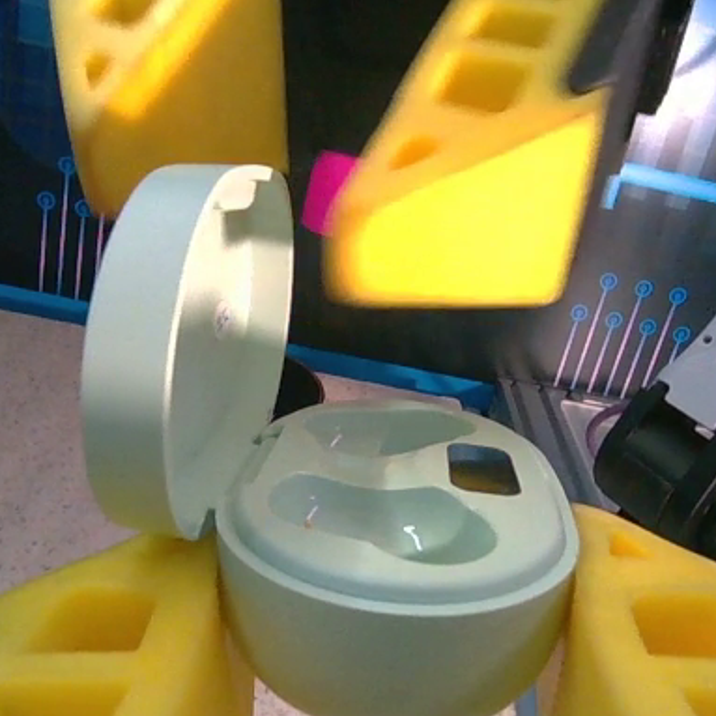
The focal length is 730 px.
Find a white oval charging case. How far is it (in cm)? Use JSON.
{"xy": [399, 544], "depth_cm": 7.8}
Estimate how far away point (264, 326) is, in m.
0.103
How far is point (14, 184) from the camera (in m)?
0.697
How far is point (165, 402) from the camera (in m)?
0.066
